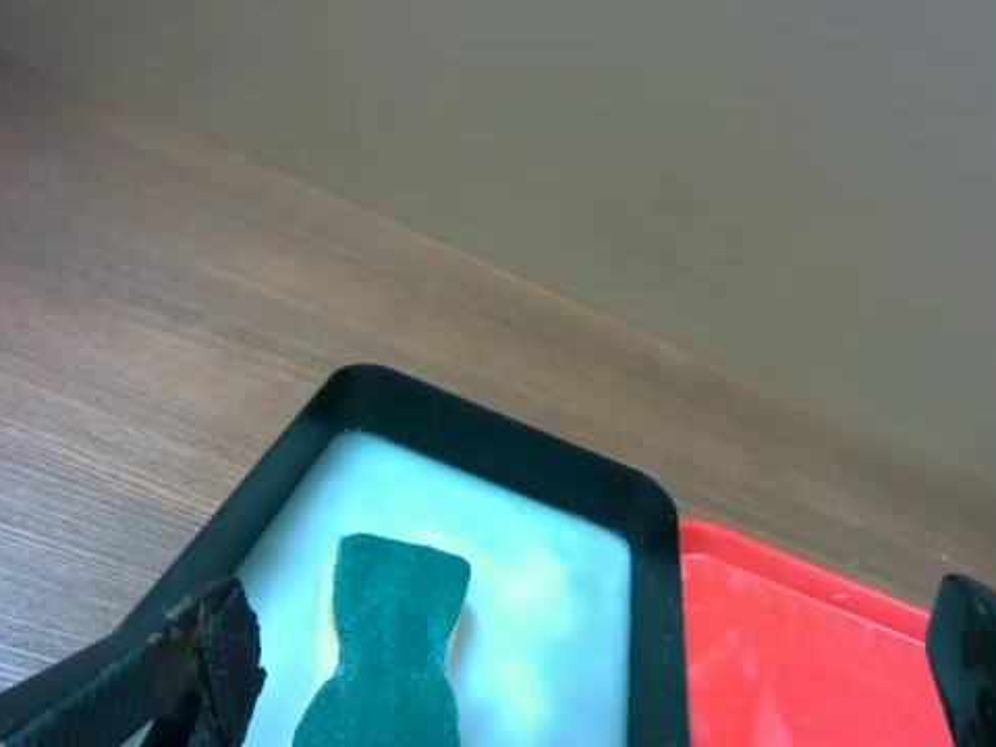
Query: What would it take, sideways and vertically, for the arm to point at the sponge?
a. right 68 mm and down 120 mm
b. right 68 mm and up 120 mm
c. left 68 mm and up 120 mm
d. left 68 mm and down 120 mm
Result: d.
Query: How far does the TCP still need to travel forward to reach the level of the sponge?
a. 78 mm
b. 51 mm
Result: a.
